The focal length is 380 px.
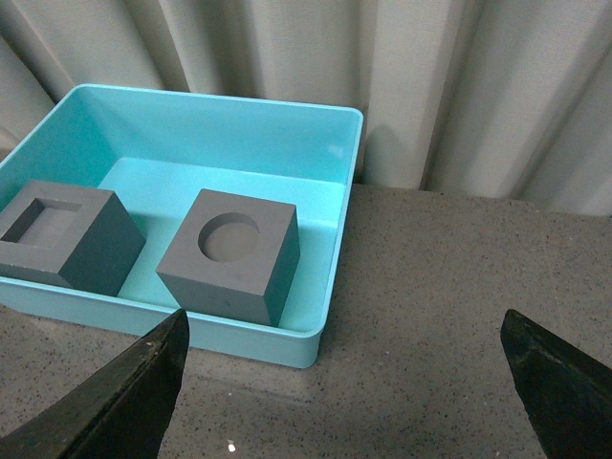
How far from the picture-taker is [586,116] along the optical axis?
37.4cm

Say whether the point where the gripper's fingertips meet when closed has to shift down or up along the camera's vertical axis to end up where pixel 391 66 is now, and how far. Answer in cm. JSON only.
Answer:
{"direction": "up", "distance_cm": 17.3}

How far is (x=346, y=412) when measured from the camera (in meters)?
0.304

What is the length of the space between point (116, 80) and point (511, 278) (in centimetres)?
46.0

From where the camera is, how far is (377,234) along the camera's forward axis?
40.8 cm

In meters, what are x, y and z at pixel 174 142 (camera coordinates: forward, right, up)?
(0.455, -0.158, 0.110)

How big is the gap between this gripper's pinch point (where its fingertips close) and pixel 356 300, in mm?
267

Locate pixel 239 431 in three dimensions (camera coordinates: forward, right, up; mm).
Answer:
(298, -53, -156)

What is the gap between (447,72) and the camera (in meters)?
0.334

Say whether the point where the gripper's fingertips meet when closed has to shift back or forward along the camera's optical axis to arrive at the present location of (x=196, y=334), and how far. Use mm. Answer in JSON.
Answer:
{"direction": "forward", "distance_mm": 192}

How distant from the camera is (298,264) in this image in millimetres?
386

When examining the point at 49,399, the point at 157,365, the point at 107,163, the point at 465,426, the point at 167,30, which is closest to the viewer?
the point at 157,365

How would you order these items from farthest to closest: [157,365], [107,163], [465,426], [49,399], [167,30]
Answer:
[107,163] → [167,30] → [49,399] → [465,426] → [157,365]

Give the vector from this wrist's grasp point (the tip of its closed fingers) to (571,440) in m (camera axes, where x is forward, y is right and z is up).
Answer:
(-0.023, 0.047, -0.020)

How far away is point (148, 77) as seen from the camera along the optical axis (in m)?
0.406

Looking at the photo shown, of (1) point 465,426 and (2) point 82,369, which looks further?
(2) point 82,369

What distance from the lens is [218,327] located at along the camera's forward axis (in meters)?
0.261

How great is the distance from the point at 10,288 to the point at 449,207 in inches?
16.44

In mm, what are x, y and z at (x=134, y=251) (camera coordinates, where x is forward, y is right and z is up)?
(390, -177, -17)

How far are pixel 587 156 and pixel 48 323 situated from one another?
568mm

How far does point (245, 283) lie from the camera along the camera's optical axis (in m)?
0.283

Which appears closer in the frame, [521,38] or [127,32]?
[521,38]

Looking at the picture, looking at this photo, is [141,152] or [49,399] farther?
[141,152]

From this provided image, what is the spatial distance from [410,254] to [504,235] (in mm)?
105

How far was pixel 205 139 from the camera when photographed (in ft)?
1.445

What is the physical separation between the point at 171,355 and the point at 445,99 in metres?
0.365

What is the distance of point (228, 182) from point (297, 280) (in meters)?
0.163
